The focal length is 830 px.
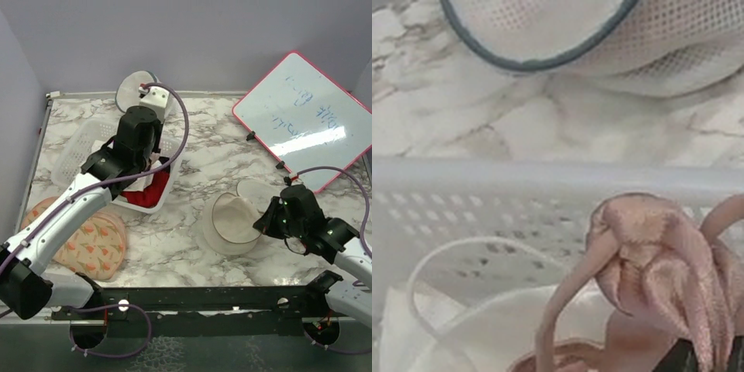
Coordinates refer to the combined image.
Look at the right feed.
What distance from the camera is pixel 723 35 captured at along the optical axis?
45.3 cm

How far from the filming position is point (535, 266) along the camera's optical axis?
44.6cm

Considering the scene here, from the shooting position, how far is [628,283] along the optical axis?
6.27 inches

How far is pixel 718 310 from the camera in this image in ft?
0.476

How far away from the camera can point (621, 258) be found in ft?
0.532

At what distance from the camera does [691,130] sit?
1.606ft

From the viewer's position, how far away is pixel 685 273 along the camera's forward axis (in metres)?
0.152

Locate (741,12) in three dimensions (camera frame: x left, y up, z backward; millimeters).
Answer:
(-100, 95, -450)

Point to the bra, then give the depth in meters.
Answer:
(659,269), 0.154 meters

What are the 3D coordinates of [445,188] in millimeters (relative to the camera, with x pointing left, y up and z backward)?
(50, -2, -412)

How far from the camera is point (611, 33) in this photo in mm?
438
